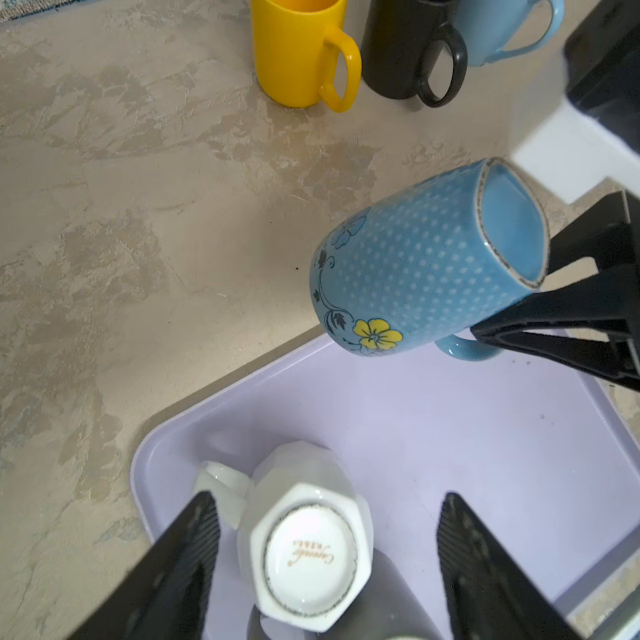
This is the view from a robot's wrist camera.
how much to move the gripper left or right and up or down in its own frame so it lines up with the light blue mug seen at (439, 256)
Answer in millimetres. In the gripper frame, pointing the fingers straight at the light blue mug seen at (439, 256) calls for a shift of 39 mm right and 44 mm up.
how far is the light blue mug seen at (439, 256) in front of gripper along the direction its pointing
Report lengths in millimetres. The forward offset of the light blue mug seen at (439, 256) from the gripper's fingertips along the gripper's pointing direction is 66 mm.
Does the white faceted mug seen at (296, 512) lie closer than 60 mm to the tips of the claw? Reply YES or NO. NO
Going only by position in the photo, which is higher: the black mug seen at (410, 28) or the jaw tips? The black mug seen at (410, 28) is higher in the photo.
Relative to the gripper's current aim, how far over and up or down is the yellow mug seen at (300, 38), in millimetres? The horizontal and vertical correction to target the yellow mug seen at (300, 38) is 27 mm left and 141 mm up.
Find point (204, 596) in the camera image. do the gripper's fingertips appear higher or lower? In the camera image, the gripper's fingertips appear higher than point (204, 596).
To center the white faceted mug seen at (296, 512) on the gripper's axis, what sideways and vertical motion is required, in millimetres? To line the gripper up with the white faceted mug seen at (296, 512) in its own frame, it should move 18 mm left and 71 mm down.
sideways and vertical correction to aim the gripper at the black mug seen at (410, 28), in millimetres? The sideways and vertical offset from the gripper's axis to the black mug seen at (410, 28) is 67 mm right and 153 mm up.
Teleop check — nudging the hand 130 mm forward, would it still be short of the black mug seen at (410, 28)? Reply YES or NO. YES
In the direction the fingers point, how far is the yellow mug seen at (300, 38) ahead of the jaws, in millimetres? For the fingertips to be even with the yellow mug seen at (300, 38), the arm must advance 288 mm.
